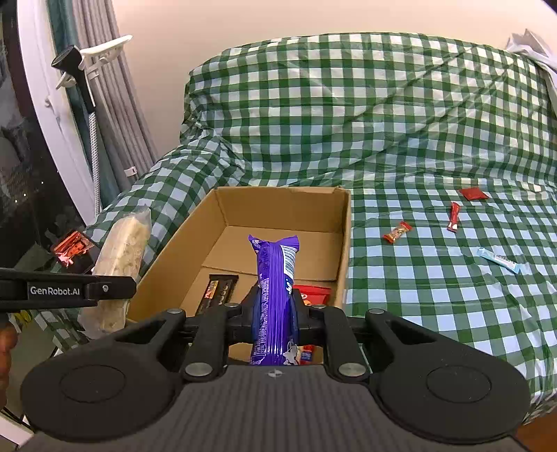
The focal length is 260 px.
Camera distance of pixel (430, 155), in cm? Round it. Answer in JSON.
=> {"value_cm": 62}
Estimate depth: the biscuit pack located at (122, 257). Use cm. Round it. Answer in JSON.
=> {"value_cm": 20}
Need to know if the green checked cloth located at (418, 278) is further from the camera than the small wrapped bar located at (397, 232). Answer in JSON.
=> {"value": false}
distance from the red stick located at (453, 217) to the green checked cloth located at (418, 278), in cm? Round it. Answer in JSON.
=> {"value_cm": 21}
